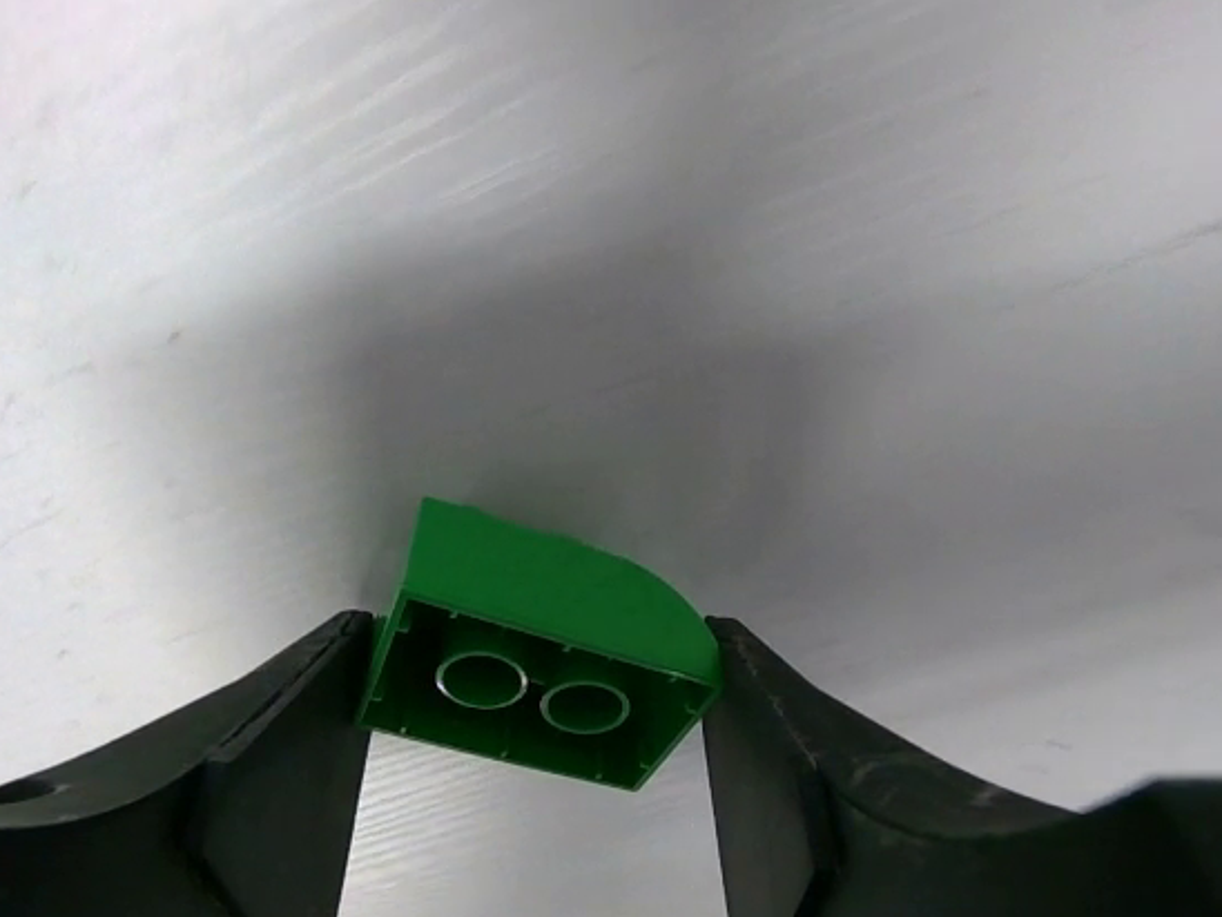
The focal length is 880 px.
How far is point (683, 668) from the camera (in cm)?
12.4
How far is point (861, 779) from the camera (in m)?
0.08
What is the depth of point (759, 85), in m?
0.10
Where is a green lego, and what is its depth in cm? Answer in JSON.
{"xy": [529, 650], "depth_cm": 13.2}
